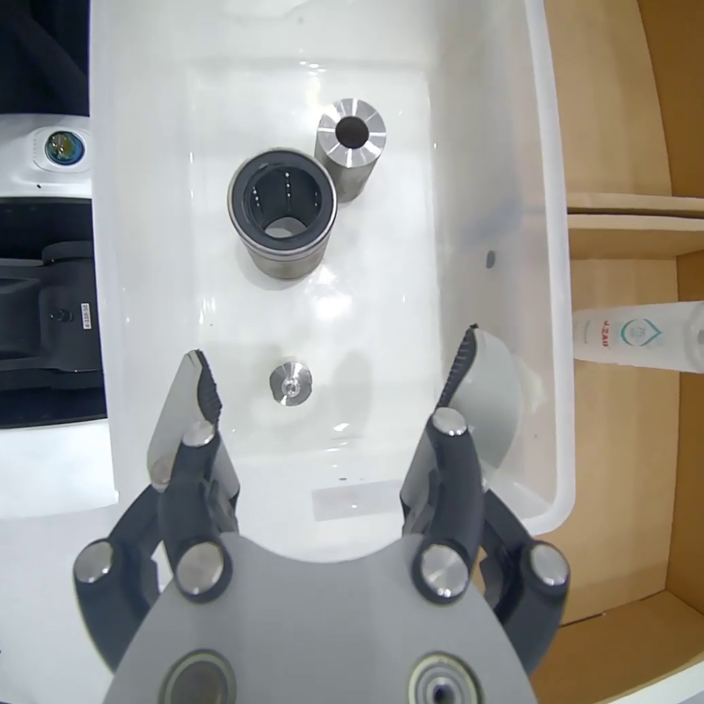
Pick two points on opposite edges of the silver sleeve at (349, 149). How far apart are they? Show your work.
Real span ≈ 3.5 cm
Edges: (316, 133), (375, 162)
Apparent span = √((375 − 316)² + (162 − 133)²) = 66 px
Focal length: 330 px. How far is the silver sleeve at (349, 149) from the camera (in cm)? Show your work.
Depth = focal length × real span / apparent span = 330 × 3.5 / 66 = 17.5 cm
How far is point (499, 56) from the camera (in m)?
0.153
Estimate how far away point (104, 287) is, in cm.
12.0
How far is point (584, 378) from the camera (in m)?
0.248
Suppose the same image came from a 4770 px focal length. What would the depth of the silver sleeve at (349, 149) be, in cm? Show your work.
Depth = focal length × real span / apparent span = 4770 × 3.5 / 66 = 253.0 cm
